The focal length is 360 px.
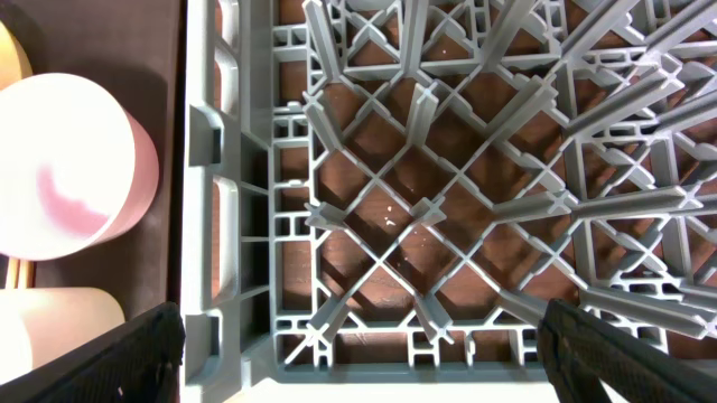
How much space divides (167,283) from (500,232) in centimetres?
23.5

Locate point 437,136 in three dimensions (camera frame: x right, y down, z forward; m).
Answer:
(0.058, -0.045, 0.254)

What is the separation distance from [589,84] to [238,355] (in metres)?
0.278

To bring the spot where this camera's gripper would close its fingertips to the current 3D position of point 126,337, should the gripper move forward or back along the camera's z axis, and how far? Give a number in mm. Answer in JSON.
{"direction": "back", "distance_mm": 22}

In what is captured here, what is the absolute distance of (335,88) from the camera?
261 millimetres

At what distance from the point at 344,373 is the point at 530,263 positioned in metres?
0.140

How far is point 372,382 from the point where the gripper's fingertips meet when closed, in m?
0.142

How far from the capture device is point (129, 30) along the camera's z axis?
28.5 cm

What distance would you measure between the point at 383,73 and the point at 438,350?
0.186m

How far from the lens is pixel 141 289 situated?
0.260 m

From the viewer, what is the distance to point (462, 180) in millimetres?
234

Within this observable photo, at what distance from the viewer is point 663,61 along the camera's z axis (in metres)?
0.234

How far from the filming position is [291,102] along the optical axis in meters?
0.247

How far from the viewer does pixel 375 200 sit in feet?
0.839

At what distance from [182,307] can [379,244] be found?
0.133m

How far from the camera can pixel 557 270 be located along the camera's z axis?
0.237m

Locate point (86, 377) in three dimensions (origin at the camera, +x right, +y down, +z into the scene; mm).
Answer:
(-46, 31, 62)

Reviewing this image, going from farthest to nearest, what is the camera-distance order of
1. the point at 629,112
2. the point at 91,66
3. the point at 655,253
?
the point at 91,66
the point at 655,253
the point at 629,112

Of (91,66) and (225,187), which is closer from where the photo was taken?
(225,187)

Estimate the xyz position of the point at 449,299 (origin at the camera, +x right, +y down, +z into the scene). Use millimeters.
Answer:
(63, 67, 243)

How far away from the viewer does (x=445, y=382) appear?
21.1 centimetres

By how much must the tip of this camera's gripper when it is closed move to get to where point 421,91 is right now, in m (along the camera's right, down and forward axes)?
(0.030, -0.084, 0.070)

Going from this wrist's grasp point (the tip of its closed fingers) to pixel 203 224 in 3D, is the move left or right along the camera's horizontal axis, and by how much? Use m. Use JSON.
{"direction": "left", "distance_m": 0.068}

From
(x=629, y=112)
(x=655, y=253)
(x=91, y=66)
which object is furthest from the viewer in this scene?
(x=91, y=66)

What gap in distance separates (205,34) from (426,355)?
0.225m

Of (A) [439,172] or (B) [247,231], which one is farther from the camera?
(A) [439,172]

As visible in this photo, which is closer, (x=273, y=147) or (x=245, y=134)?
(x=245, y=134)
